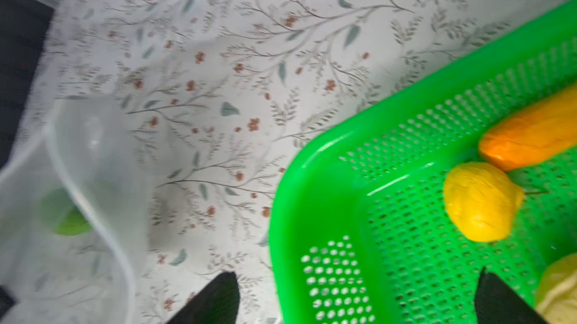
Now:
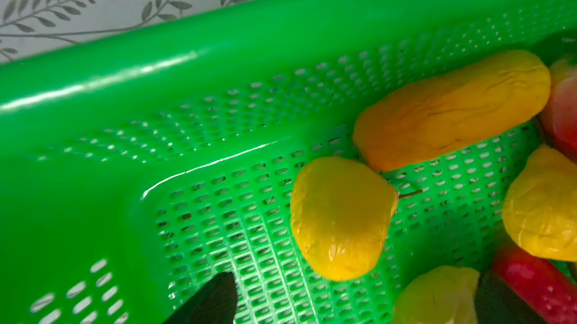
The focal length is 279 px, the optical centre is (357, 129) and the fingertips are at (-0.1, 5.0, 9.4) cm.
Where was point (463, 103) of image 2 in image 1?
[554, 112]
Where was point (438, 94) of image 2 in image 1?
[532, 110]
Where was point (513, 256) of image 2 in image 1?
out of view
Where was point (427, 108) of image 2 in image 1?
[525, 121]
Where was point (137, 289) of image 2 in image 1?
[362, 256]
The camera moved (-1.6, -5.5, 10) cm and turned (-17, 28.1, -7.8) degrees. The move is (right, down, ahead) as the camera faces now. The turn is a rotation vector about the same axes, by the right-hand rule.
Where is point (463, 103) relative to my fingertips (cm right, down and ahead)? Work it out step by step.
In image 1: (554, 112)
Lens distortion: small
Corrected for the turn = (554, 112) rotated by (17, -28.1, 7.8) degrees = (402, 50)
Parallax in x = 402 − 463 = -61 px
Pixels from centre = 402 − 357 = 45 px
Depth = (focal length × move right − pixels from centre × move ahead) ÷ parallax = (279 × (-1.6) − 45 × 10) ÷ (-61) = (-446.4 − 450) ÷ (-61) = -896.4 ÷ (-61) = 14.7 cm
Right of the camera = (x − centre x) × depth ÷ focal length = (463 − 357) × 14.7 ÷ 279 = 5.6 cm
Down from the camera = (y − centre y) × depth ÷ focal length = (103 − 129) × 14.7 ÷ 279 = -1.4 cm
Offset = (right, down, depth) − fingertips = (5.6, -1.4, 14.7) − (-0.1, 5.0, 9.4) = (5.7, -6.4, 5.3) cm
Would closing now pinch that exact spot? no
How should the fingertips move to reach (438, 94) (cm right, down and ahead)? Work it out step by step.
In image 1: (532, 110)
Lens distortion: small
Corrected for the turn = (532, 110) rotated by (17, -28.1, 7.8) degrees = (386, 45)
Parallax in x = 386 − 438 = -52 px
Pixels from centre = 386 − 357 = 29 px
Depth = (focal length × move right − pixels from centre × move ahead) ÷ parallax = (279 × (-1.6) − 29 × 10) ÷ (-52) = (-446.4 − 290) ÷ (-52) = -736.4 ÷ (-52) = 14.2 cm
Right of the camera = (x − centre x) × depth ÷ focal length = (438 − 357) × 14.2 ÷ 279 = 4.1 cm
Down from the camera = (y − centre y) × depth ÷ focal length = (94 − 129) × 14.2 ÷ 279 = -1.8 cm
Offset = (right, down, depth) − fingertips = (4.1, -1.8, 14.2) − (-0.1, 5.0, 9.4) = (4.2, -6.8, 4.8) cm
Would closing now pinch that exact spot? no
